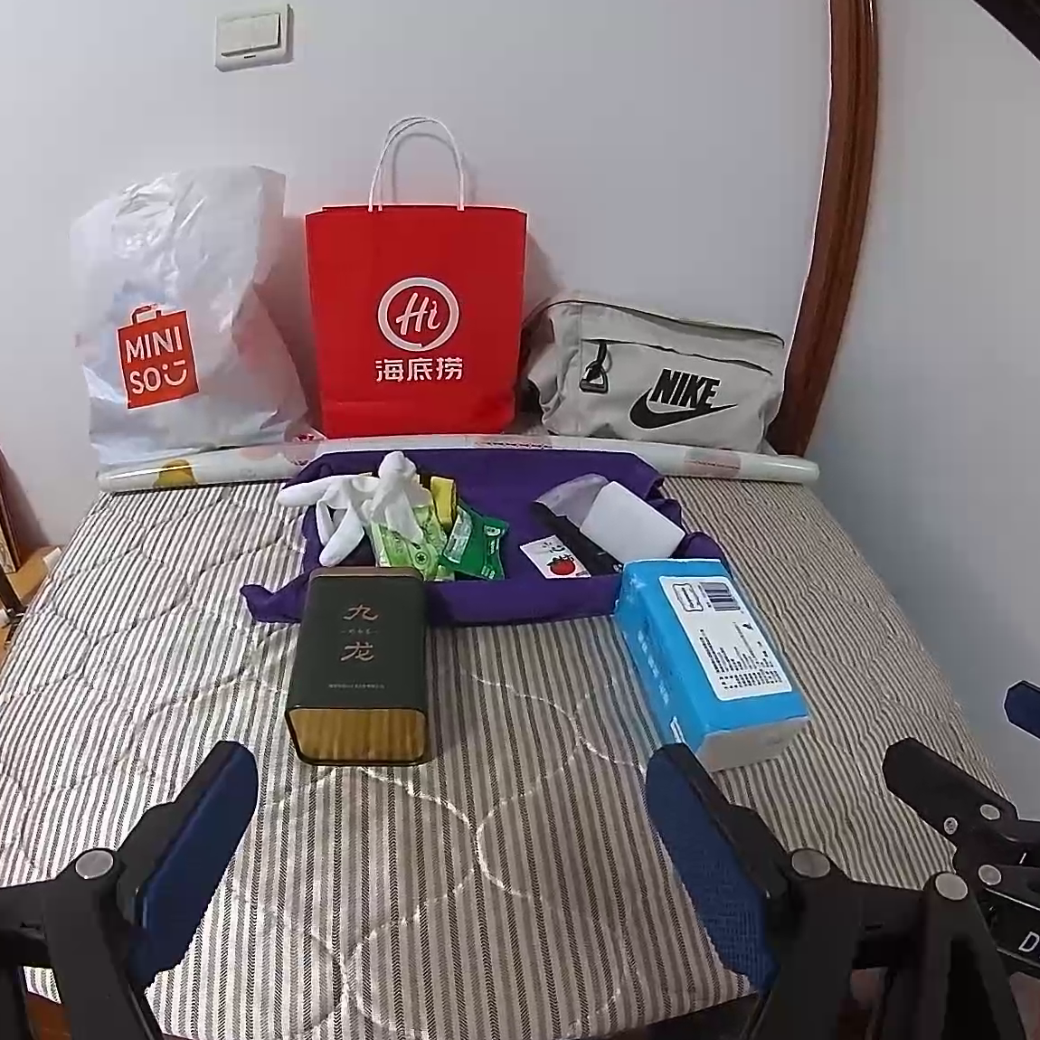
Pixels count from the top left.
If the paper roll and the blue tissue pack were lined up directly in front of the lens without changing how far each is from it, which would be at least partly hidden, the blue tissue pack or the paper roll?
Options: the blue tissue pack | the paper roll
the paper roll
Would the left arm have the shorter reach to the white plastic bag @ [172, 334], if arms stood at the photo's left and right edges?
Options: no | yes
yes
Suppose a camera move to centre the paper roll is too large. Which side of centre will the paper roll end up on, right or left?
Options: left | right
left
